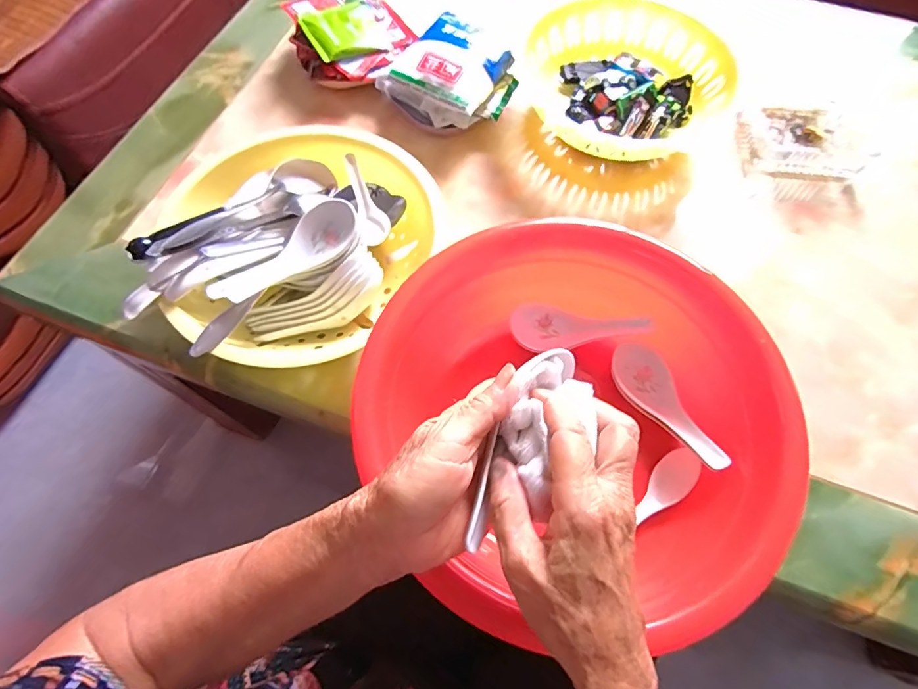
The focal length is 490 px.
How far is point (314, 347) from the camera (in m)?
0.418
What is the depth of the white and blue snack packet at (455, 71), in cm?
56.1
